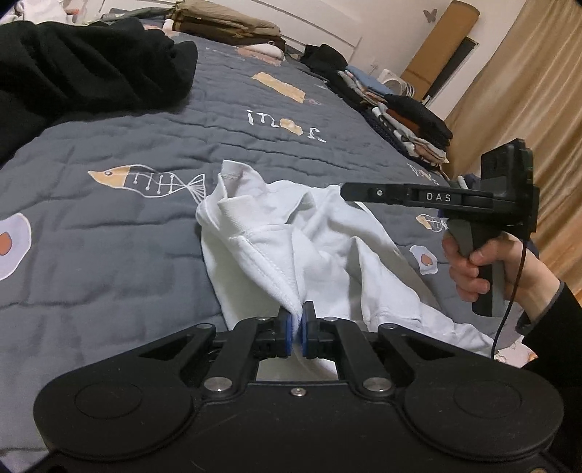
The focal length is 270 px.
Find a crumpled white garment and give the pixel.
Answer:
[291, 247]

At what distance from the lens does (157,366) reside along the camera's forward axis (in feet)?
0.207

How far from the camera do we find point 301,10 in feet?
4.207

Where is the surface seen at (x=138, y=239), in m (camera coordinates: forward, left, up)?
(0.204, 0.136, 0.000)

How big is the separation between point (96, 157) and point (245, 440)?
0.317 meters

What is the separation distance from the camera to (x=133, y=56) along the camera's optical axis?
0.816 ft

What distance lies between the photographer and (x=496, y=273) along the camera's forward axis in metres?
0.223

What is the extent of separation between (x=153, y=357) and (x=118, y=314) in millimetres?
115

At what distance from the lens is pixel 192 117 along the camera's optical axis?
0.393m

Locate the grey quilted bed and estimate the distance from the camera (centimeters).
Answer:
(108, 226), 19.6 centimeters

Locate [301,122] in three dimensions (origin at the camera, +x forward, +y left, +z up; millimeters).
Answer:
(614, -8, 282)

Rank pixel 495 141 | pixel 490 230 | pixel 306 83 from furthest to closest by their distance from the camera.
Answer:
pixel 495 141 > pixel 306 83 > pixel 490 230

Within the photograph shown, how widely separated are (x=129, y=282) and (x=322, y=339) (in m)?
0.157

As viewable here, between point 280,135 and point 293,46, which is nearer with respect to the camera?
point 280,135

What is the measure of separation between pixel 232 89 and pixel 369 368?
2.232 ft

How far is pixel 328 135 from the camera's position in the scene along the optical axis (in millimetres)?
645

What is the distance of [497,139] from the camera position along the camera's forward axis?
127.2 cm

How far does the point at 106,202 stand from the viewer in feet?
0.683

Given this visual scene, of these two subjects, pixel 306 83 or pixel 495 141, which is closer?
pixel 306 83
